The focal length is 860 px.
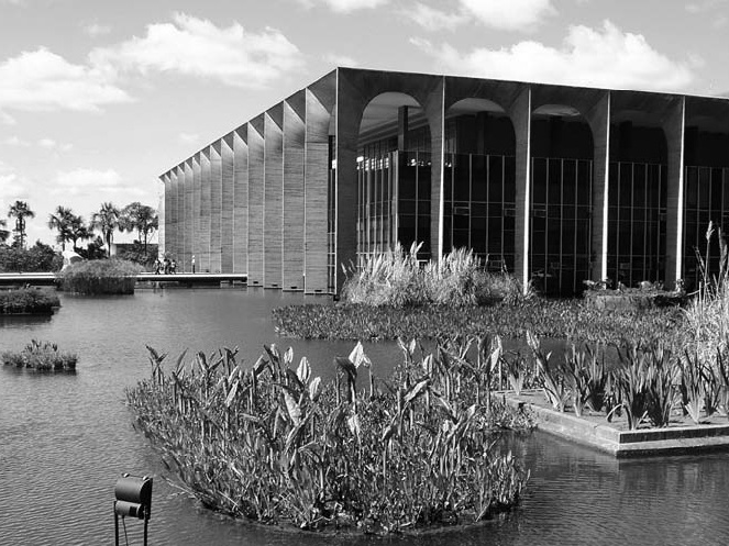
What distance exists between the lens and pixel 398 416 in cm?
654

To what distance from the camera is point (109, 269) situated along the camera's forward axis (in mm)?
41983

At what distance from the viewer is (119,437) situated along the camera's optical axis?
375 inches

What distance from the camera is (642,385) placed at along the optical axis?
9.04m

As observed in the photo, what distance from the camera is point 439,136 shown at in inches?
1373

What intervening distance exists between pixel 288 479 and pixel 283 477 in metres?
0.17

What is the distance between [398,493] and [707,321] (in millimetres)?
6323

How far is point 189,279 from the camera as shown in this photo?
53.2 m

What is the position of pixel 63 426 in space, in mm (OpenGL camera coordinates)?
(-3550, -1814, -10088)

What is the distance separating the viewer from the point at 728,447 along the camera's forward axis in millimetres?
9148

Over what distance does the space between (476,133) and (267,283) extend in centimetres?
1531

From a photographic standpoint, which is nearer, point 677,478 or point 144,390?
point 677,478

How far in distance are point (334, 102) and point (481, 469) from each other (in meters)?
32.4

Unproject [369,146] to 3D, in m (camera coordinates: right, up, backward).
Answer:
(0.31, 7.19, -48.75)

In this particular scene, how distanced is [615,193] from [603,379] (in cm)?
3281

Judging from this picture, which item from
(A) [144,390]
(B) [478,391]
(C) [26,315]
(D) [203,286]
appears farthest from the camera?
(D) [203,286]

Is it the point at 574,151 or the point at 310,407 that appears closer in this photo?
the point at 310,407

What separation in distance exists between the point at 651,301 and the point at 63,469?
21383 millimetres

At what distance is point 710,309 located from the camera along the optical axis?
36.2ft

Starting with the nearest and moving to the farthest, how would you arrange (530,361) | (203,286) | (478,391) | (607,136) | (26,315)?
(478,391) → (530,361) → (26,315) → (607,136) → (203,286)

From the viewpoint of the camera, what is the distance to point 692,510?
7124 millimetres

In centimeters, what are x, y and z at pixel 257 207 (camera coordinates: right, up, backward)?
(-633, 392, -5088)

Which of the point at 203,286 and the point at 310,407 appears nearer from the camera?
the point at 310,407
